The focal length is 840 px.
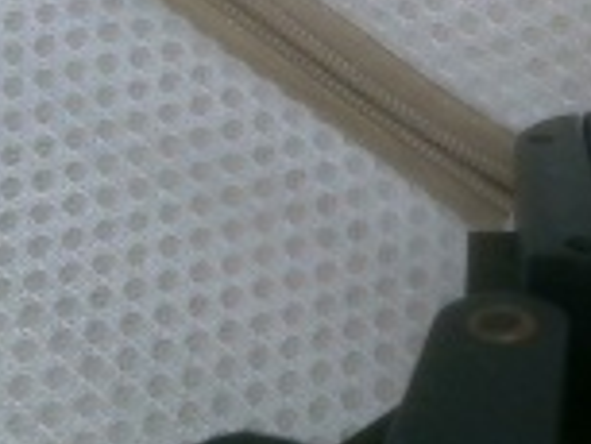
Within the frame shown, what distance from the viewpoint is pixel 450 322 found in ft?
0.224

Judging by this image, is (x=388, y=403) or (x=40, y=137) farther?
(x=40, y=137)

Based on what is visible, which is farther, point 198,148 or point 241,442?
point 198,148

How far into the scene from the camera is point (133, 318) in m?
0.117

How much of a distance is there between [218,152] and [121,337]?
0.098 ft

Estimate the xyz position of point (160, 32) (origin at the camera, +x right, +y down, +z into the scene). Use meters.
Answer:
(-0.020, -0.029, 0.135)

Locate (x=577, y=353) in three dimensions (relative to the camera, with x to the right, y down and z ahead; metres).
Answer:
(0.024, 0.012, 0.070)

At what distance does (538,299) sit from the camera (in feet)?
0.228

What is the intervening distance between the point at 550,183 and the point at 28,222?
3.40 inches

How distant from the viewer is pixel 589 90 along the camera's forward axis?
0.311ft

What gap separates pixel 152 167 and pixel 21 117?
0.118ft

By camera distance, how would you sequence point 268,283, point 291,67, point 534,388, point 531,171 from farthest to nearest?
point 291,67 → point 268,283 → point 531,171 → point 534,388

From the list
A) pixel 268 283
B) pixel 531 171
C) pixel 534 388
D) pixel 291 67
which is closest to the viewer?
pixel 534 388

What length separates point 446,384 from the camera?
6.1cm

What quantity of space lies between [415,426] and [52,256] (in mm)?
90

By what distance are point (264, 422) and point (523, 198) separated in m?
0.042

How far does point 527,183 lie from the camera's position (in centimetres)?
8.0

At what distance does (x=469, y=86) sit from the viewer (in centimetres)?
10.1

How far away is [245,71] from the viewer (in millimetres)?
126

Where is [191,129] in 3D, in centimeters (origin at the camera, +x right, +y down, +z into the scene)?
(-1.3, -1.2, 11.4)

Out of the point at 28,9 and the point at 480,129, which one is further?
the point at 28,9

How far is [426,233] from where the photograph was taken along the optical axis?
98mm
